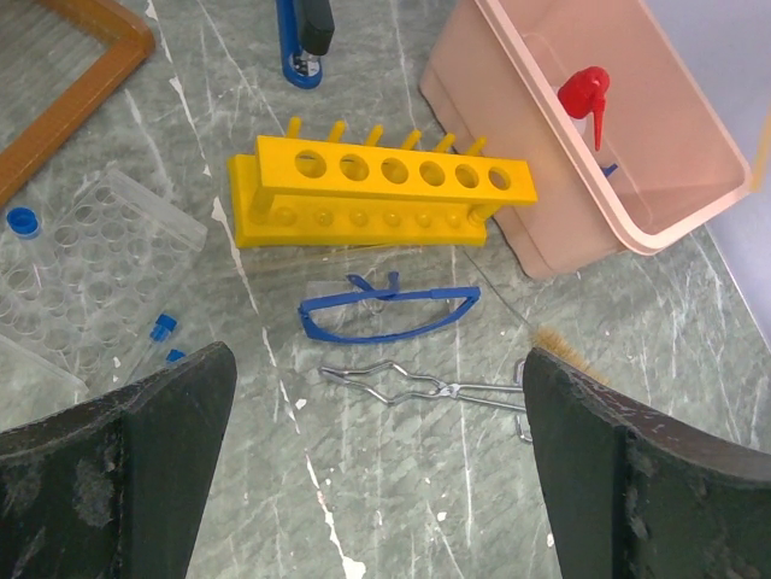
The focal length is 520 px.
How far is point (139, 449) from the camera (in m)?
0.09
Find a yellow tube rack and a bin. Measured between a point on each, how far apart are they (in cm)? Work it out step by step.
Yellow tube rack: at (327, 192), depth ≈ 35.5 cm
Bin: at (515, 45), depth ≈ 40.3 cm
Gap across the image ≈ 18.7 cm
Depth gap = 40.3 - 35.5 = 4.8 cm
Total distance = sqrt(gap across the image^2 + depth gap^2) = sqrt(18.7^2 + 4.8^2) = 19.3 cm
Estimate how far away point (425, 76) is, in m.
0.52
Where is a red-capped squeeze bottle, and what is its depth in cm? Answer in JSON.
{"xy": [582, 91], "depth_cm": 43.4}
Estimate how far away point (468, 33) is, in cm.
44.7
